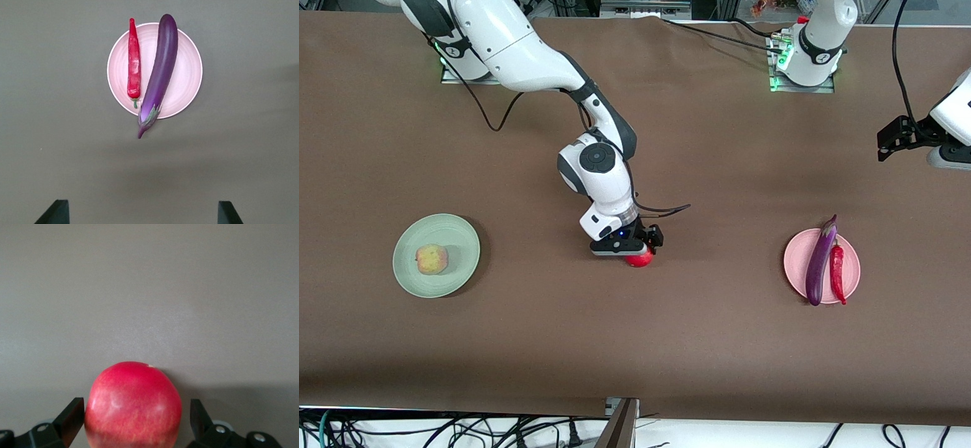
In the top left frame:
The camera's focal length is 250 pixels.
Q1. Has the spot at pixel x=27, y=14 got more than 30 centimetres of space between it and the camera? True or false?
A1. true

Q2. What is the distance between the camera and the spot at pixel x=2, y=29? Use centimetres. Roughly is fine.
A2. 56 centimetres

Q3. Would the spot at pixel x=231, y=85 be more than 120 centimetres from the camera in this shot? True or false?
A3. false

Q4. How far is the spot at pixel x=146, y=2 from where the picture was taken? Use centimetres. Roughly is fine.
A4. 53 centimetres

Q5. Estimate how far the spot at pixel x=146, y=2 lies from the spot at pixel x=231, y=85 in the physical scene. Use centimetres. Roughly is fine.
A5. 25 centimetres

